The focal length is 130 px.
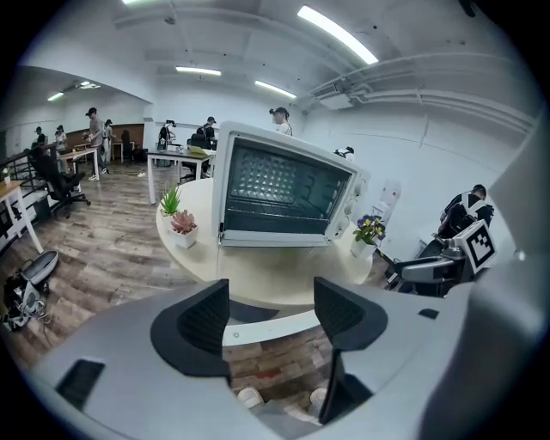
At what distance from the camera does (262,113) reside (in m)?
3.740

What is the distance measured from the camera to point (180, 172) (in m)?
2.437

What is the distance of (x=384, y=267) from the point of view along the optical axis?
161.8 centimetres

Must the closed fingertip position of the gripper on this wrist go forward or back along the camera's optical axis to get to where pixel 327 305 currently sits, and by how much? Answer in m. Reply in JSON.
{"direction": "back", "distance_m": 0.042}

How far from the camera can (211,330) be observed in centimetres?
6.0

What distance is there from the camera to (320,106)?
344.1 centimetres

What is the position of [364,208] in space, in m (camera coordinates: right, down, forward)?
(1.888, -0.169, 2.341)

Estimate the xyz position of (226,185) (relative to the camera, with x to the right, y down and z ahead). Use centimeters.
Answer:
(-9.3, -6.3, 24.8)

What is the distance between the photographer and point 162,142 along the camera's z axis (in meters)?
1.316

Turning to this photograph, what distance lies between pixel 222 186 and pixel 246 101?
16.365 feet

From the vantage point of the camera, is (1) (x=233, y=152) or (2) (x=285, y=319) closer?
(2) (x=285, y=319)

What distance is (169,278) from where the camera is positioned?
78.8cm

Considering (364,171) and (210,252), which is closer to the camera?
(210,252)

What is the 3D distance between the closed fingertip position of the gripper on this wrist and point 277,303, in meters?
0.142

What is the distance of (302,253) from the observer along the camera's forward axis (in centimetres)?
35.5

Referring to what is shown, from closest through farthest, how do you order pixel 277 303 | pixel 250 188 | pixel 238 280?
pixel 277 303, pixel 238 280, pixel 250 188

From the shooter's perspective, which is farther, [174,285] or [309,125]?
[309,125]

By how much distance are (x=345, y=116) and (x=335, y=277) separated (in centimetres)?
419.4

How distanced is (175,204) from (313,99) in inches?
188.04

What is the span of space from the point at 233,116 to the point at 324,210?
481.4 centimetres

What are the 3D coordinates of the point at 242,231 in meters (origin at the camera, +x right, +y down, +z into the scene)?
(-0.077, 0.038, 0.324)

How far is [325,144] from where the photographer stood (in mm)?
3467

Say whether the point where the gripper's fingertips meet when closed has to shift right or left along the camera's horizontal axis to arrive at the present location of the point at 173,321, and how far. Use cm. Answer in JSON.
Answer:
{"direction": "left", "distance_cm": 4.8}

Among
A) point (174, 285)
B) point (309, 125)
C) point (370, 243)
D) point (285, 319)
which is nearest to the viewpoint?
point (285, 319)

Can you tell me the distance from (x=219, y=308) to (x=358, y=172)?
0.408m

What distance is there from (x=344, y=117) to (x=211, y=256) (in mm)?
4321

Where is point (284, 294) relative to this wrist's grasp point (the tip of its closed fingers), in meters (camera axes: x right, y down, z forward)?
(0.013, 0.097, 0.117)
